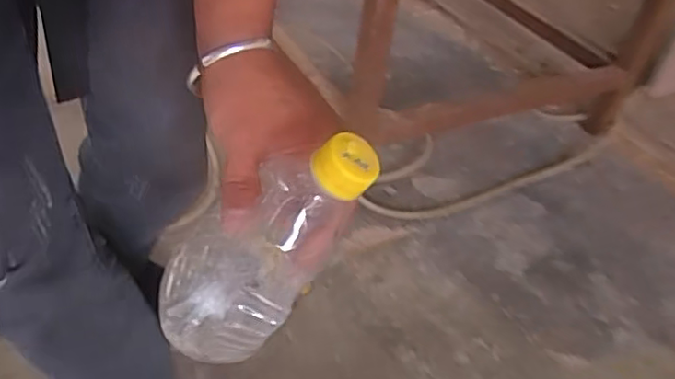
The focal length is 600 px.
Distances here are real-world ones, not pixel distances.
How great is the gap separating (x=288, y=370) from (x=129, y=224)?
329 mm

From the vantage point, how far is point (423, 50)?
5.364 feet

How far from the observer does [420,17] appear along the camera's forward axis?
1.796m

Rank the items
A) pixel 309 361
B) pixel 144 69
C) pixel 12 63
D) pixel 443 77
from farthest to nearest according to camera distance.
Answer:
pixel 443 77 → pixel 309 361 → pixel 144 69 → pixel 12 63

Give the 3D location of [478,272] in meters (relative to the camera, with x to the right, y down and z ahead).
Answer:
(0.240, 0.144, 1.059)

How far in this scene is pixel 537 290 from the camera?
1047 millimetres

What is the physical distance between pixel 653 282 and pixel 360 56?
63.3 centimetres

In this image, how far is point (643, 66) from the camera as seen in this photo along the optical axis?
135.2 cm

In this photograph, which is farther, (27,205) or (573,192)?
(573,192)

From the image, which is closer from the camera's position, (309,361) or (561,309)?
(309,361)

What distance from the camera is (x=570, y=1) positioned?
1.856m

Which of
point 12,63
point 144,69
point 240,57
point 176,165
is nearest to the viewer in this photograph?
point 240,57

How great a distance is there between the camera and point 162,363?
2.134 feet

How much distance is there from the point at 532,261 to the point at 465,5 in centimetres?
88.9

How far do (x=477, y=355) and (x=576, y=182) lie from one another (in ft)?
1.756

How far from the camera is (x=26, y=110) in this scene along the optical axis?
0.481 m

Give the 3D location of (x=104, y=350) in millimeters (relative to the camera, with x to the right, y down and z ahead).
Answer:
(-236, 164, 588)

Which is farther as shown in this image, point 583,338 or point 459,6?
point 459,6

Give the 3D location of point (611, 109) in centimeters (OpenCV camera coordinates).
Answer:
(59.0, -17.1, 137.6)

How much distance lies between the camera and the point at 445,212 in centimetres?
115.8

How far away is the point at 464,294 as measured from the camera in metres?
1.016

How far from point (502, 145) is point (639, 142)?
0.911ft

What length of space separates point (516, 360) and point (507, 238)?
0.257 metres
